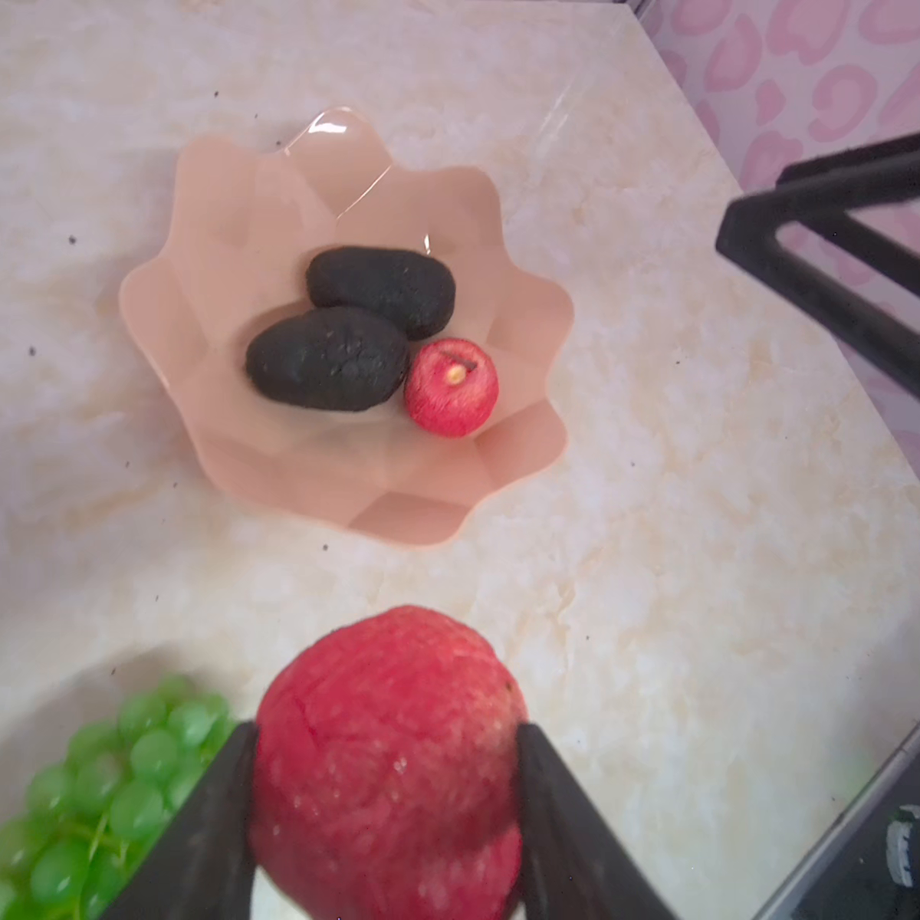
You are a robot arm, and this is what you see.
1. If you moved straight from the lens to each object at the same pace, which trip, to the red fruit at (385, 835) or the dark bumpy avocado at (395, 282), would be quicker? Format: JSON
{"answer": "the red fruit"}
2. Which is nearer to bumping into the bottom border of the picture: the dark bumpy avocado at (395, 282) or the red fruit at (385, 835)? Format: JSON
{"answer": "the red fruit"}
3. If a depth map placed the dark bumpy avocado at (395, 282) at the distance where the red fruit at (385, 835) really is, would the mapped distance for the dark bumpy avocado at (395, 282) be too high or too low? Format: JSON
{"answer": "too low"}
